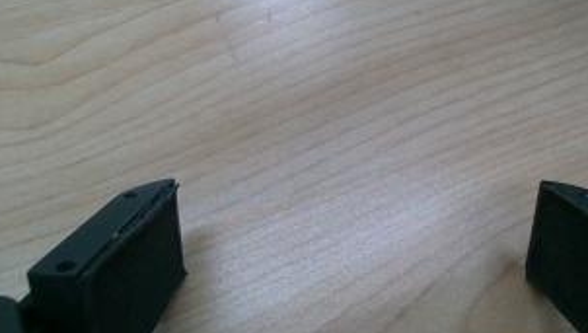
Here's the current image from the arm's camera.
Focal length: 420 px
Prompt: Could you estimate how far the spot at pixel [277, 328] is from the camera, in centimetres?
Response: 9.3

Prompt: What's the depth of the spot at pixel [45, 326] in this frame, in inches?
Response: 2.5

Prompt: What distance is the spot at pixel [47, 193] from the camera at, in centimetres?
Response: 11.3

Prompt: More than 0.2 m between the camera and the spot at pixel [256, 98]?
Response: No

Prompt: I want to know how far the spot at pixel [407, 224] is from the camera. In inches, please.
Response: 4.1

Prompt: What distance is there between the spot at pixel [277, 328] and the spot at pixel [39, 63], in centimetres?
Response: 11.1

